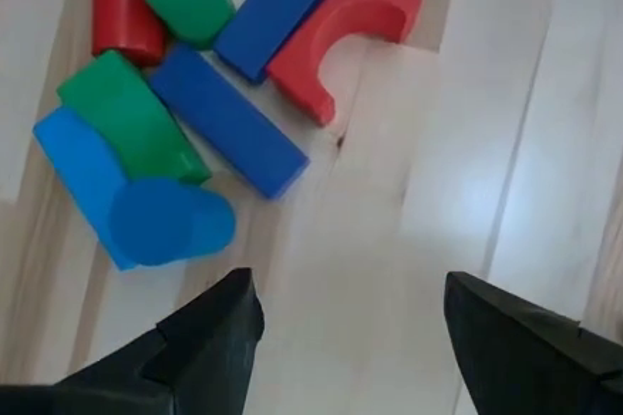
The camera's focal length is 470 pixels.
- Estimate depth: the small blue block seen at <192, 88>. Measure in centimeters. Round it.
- 20 centimeters
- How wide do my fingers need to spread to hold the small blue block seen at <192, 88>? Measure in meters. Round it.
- 0.02 meters
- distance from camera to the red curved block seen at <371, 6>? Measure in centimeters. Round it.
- 18 centimeters
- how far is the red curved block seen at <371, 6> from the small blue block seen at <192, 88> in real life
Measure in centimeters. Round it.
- 8 centimeters
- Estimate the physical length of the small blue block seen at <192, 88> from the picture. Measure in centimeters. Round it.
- 7 centimeters
